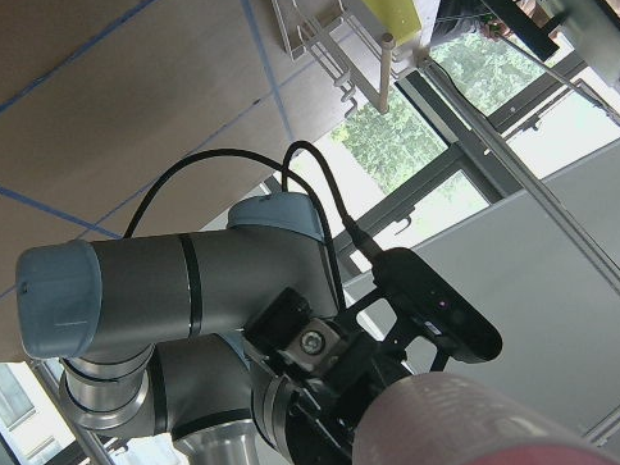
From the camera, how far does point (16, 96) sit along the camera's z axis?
646mm

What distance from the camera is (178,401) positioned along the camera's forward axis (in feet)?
2.355

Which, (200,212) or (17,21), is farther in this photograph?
(200,212)

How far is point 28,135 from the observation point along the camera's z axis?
0.713 metres

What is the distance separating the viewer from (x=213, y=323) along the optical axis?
44.5cm

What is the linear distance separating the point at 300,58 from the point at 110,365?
66.8 cm

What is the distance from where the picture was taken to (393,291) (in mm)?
375

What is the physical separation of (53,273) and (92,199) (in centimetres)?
58.7

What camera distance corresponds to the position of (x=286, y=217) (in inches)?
19.01

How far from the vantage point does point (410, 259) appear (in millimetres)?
372

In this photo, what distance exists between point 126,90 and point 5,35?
207 millimetres

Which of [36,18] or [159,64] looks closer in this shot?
[36,18]

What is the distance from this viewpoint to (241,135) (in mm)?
1119

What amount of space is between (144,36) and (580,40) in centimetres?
85.3

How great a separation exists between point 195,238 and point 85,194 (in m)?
0.540

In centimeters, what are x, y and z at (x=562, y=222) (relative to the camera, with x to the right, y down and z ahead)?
(58.0, -2.3, 135.5)

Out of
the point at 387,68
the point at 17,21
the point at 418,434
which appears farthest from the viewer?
the point at 387,68

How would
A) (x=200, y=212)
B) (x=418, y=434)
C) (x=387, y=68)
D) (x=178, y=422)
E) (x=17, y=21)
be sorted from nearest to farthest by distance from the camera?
1. (x=418, y=434)
2. (x=17, y=21)
3. (x=178, y=422)
4. (x=387, y=68)
5. (x=200, y=212)

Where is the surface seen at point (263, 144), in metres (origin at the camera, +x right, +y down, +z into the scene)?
(-0.096, -0.182, 1.231)

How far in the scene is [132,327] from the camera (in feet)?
1.366

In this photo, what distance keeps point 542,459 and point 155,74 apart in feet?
2.341

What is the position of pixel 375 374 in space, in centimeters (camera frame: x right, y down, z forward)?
(3.7, 7.9, 33.1)

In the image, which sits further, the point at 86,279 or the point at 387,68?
the point at 387,68
